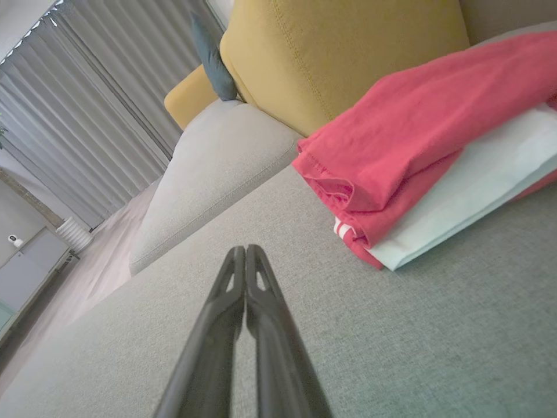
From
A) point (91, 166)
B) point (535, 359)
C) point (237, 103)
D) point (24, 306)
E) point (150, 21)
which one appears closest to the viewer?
point (535, 359)

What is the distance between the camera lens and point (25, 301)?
1995 mm

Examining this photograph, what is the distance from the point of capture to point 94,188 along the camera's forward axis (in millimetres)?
3617

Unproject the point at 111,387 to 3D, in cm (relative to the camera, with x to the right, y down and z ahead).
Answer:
(-16.6, 17.9, 25.3)

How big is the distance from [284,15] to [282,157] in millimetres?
253

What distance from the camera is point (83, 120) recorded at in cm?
328.1

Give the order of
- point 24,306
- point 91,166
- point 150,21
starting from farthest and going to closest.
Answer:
1. point 91,166
2. point 150,21
3. point 24,306

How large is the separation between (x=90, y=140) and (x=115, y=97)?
0.64 meters

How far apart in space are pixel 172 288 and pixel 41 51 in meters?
4.03

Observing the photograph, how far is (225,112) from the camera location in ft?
5.18

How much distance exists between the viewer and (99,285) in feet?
5.78

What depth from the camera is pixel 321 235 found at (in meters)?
0.26

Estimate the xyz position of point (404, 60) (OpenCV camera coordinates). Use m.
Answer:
(0.217, -0.258, 0.543)

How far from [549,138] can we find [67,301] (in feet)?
8.52

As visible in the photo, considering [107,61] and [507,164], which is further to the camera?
[107,61]

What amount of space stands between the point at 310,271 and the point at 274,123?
0.69 m

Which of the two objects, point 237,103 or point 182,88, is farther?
point 182,88

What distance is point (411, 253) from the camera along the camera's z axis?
0.18 metres

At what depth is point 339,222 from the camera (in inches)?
9.16

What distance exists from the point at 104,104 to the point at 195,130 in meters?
2.35

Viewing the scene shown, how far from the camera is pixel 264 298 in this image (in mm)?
77

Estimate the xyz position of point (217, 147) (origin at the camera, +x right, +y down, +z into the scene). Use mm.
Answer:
(-196, -199, 920)
